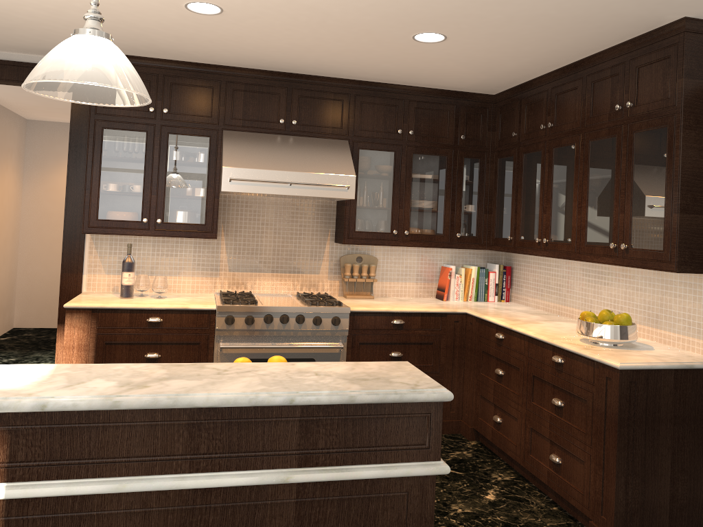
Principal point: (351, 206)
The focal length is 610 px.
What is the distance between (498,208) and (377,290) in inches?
46.2

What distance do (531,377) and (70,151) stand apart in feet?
11.5

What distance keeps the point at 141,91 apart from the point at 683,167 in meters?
2.58

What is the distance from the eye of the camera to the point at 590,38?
11.0 feet

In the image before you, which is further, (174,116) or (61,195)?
(61,195)

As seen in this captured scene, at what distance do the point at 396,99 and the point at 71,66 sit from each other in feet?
11.2

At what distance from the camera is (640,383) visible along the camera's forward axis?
287cm

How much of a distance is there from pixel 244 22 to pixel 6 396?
8.33 feet

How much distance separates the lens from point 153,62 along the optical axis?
14.0ft

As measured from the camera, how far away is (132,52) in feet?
13.6

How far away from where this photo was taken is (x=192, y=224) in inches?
170

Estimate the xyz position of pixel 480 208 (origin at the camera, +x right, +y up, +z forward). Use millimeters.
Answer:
(1032, -16, 4861)

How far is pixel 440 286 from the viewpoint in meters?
5.00

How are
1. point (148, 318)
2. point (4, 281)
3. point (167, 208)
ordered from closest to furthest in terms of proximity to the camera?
point (148, 318)
point (167, 208)
point (4, 281)

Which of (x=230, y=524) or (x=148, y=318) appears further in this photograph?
(x=148, y=318)

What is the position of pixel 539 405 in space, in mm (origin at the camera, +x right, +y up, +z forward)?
(1091, -1153, 3510)

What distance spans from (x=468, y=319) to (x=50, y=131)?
5899 millimetres

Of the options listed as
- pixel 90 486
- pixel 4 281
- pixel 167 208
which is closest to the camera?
pixel 90 486

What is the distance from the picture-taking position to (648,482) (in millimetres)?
2885

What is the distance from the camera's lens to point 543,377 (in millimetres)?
3475

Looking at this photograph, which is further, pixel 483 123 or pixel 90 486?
pixel 483 123

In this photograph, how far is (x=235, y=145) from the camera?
168 inches

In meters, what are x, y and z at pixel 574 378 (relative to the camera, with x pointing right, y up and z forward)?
(1.18, -0.91, 3.19)
